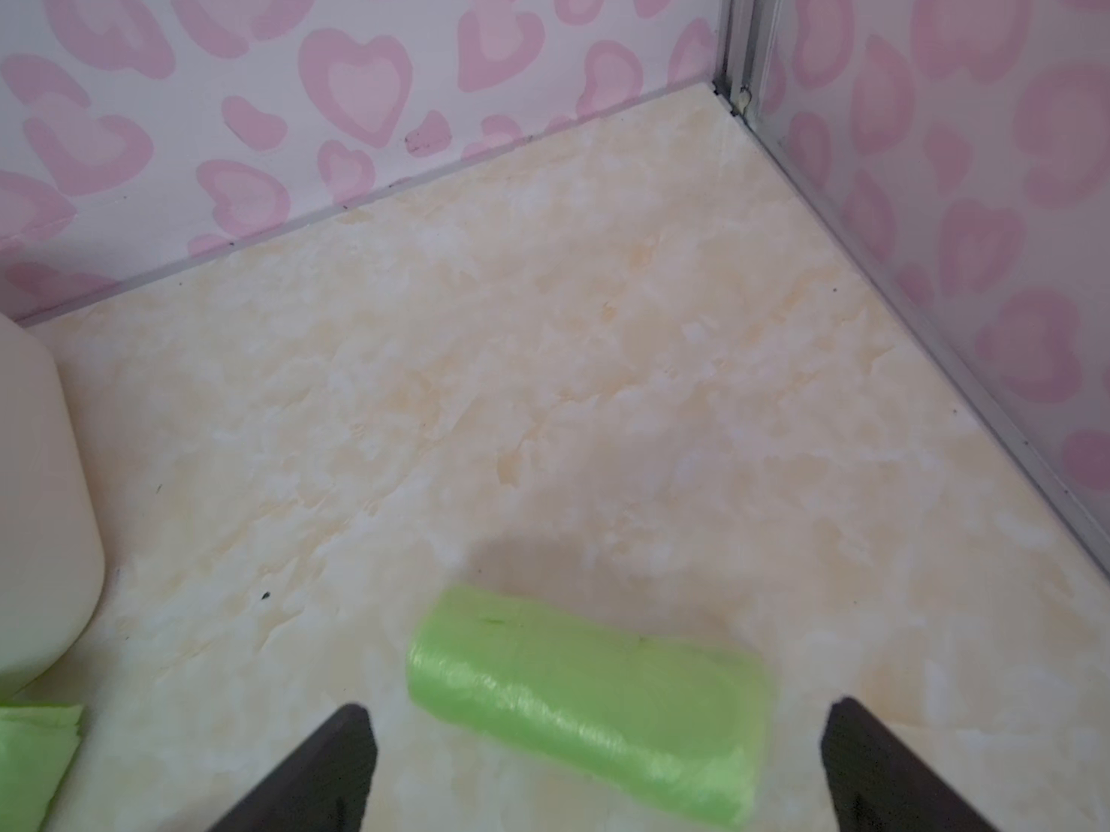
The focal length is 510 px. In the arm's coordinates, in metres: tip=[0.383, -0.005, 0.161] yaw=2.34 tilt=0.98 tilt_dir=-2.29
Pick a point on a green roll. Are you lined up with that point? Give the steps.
Green roll: at (653, 712)
Where the gripper would land, going straight down: (622, 741)
Error right in the image ≈ 0.011 m
Error up in the image ≈ 0.009 m
Image right, in the arm's axes = (cos(yaw), sin(yaw)) = (cos(2.34), sin(2.34)) = (-0.696, 0.718)
Image up, in the arm's axes = (-sin(yaw), cos(yaw)) = (-0.718, -0.696)
Move = error right · image right + error up · image up = 0.011 · (-0.696, 0.718) + 0.009 · (-0.718, -0.696) = (-0.014, 0.002) m
Target = tip + move = (0.383, -0.005) + (-0.014, 0.002) = (0.369, -0.003) m
Length of the move = √((-0.014)² + 0.002²) = 0.014 m
Lined up (within 0.02 m)? 0.014 < 0.02, so yes
